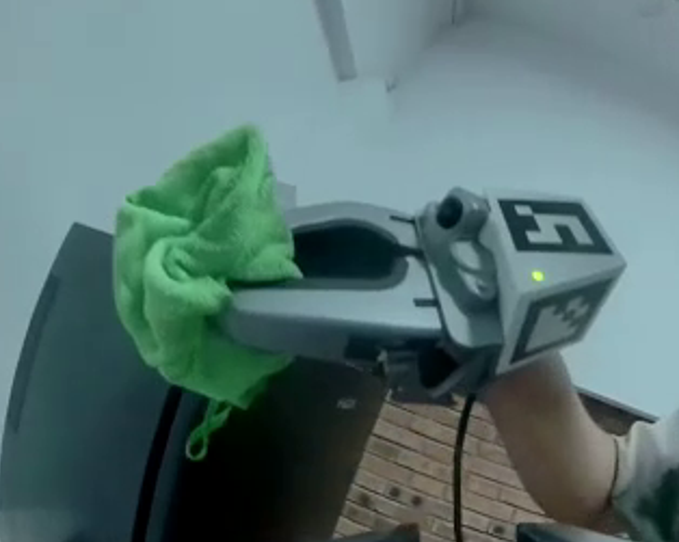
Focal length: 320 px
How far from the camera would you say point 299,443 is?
35.5 centimeters
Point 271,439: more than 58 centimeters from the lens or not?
No
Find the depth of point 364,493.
91.0 centimeters
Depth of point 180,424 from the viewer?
22.5 centimeters
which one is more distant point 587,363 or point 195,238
Point 587,363
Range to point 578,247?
13.0 centimeters
